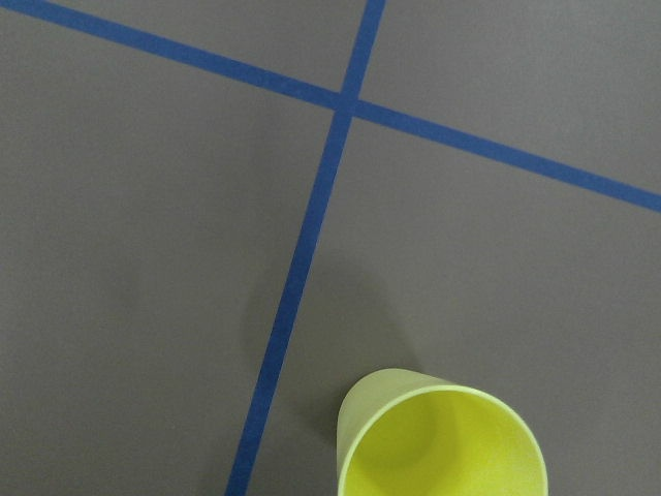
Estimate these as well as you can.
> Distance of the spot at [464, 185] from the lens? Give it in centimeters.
26.0
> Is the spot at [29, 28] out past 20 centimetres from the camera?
Yes.
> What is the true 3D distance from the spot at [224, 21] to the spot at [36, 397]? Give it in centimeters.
21.1
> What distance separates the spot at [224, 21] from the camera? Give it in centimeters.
25.1
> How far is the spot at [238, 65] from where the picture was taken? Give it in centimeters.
25.0
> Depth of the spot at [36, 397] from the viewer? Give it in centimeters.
23.2
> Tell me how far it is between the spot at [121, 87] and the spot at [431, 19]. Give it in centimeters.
16.8
